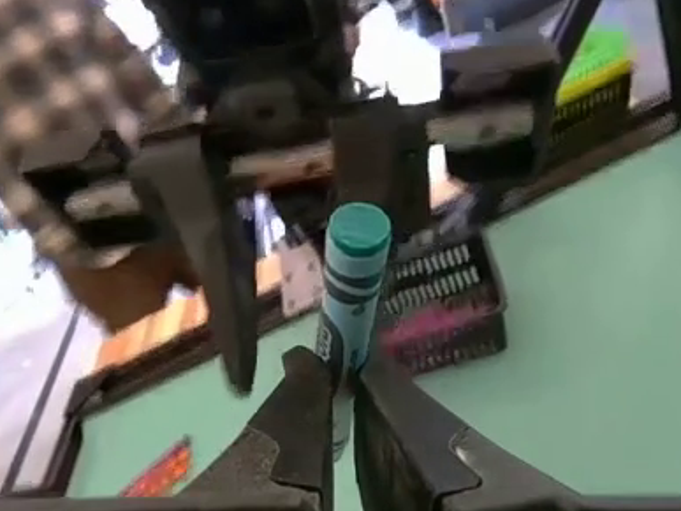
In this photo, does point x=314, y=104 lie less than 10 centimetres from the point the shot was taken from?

no

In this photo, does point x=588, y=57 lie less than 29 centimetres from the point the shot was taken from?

no

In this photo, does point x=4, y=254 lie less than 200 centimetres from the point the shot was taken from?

no

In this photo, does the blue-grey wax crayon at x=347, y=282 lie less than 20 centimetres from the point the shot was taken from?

yes

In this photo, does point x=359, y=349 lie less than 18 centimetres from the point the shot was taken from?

yes

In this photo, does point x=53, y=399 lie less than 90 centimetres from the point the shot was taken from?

no

